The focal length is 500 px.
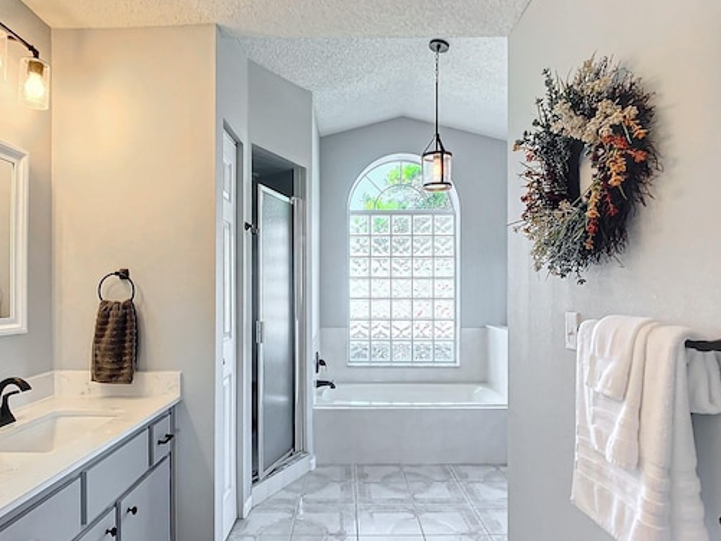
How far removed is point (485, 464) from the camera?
3.91 metres

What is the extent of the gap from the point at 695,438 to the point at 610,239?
56 cm

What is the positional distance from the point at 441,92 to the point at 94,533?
153 inches

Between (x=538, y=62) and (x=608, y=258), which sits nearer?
(x=608, y=258)

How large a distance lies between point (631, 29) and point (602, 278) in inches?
28.1

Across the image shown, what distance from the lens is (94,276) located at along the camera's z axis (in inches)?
92.8

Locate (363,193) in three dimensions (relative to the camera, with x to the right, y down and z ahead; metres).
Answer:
(0.02, -0.79, 5.22)

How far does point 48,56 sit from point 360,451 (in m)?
3.21

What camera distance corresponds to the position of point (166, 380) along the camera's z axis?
234 centimetres

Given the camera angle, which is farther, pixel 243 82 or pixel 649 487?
pixel 243 82

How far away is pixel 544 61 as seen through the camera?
2.05 m

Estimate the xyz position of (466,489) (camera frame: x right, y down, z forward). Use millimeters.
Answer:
(726, 1504, 3413)

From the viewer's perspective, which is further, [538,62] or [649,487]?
[538,62]

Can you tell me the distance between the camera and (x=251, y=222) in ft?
10.4

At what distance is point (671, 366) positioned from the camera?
1084mm

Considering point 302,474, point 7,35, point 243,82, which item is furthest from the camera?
point 302,474

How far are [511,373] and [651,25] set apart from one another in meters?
1.59

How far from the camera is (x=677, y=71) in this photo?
1.26m

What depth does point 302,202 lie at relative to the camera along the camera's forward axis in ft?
12.4

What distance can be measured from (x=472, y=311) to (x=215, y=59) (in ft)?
11.5

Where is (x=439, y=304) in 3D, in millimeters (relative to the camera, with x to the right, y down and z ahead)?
(807, 351, 5167)

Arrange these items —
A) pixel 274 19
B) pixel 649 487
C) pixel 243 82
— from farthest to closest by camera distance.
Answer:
pixel 243 82, pixel 274 19, pixel 649 487

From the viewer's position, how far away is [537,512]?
2.11 metres
